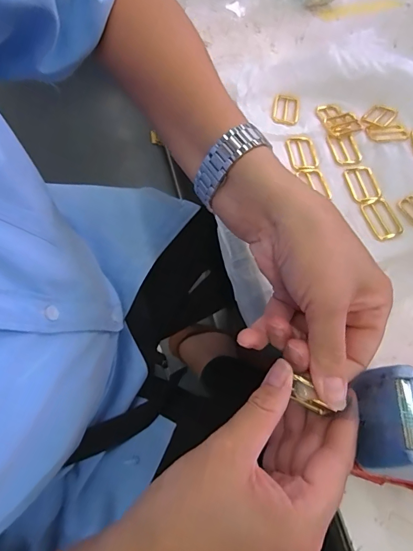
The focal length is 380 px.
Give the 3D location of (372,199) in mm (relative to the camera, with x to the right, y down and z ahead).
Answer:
(174, -81, 406)

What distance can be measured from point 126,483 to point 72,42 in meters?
0.38

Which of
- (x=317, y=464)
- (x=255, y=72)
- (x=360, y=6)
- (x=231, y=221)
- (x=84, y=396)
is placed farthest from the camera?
(x=360, y=6)

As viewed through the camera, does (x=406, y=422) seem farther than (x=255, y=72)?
No

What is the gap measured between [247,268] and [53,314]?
0.18 meters

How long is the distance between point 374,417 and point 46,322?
0.23 m

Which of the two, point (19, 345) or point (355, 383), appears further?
point (355, 383)

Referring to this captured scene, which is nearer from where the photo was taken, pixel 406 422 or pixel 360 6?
pixel 406 422

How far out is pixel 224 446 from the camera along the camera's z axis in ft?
0.79

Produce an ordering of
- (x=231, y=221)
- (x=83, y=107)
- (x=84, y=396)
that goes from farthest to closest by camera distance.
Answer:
(x=83, y=107)
(x=84, y=396)
(x=231, y=221)

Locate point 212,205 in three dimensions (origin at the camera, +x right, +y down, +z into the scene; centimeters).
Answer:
(0.4, -5.2, 27.8)

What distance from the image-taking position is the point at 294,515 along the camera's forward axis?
21.5cm

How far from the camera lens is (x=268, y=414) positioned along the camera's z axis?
0.810ft

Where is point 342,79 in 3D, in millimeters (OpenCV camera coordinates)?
(166, -240, 454)

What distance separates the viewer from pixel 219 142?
25.6 centimetres

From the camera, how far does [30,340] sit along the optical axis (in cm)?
25.7

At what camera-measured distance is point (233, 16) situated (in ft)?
1.73

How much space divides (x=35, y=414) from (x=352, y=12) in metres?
0.65

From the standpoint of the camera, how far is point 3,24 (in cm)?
23.4

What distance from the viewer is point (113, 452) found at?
1.206ft

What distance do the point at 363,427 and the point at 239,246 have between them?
0.18 m

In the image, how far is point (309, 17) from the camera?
54.7cm

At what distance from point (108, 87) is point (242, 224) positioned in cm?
134.9
